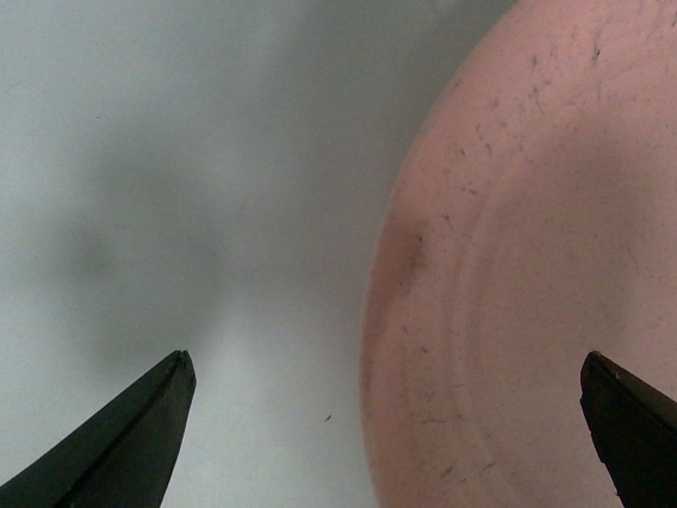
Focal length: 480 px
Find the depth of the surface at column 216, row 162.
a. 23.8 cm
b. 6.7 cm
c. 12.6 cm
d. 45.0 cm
c. 12.6 cm
